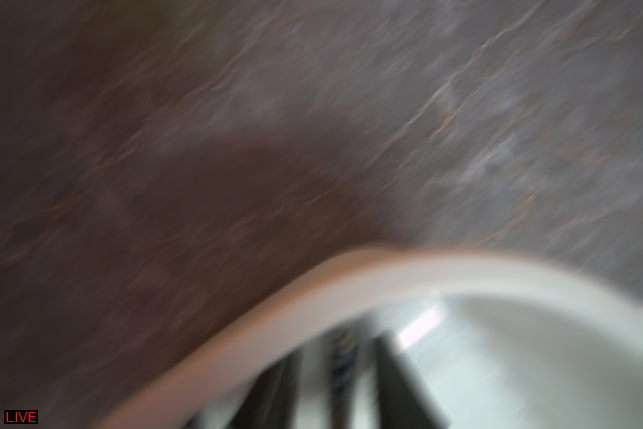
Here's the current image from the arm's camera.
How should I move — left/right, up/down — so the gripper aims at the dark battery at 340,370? 0.2 centimeters right, 0.8 centimeters down
